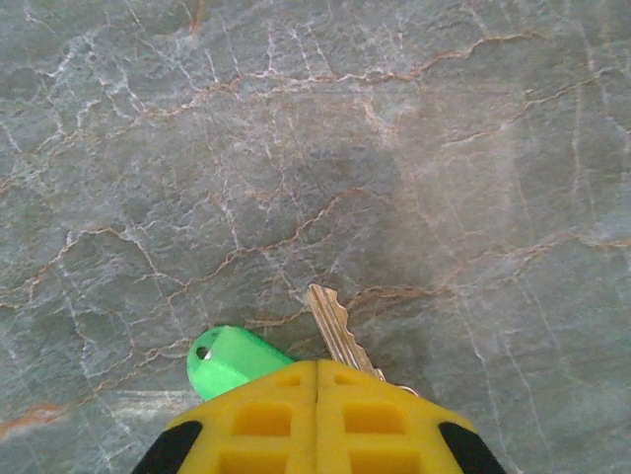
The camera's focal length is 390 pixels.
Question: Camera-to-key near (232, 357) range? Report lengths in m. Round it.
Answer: 0.10m

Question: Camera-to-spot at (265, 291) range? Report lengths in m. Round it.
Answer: 0.10m

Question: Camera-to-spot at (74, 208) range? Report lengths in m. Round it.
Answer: 0.10m

